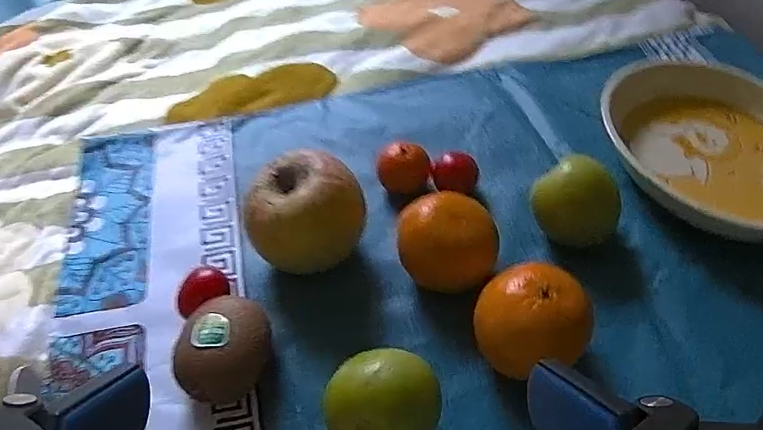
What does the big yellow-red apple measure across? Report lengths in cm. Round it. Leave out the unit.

7

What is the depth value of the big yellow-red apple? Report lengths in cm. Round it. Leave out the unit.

32

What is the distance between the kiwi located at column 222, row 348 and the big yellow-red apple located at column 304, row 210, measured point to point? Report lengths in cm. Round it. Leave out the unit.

9

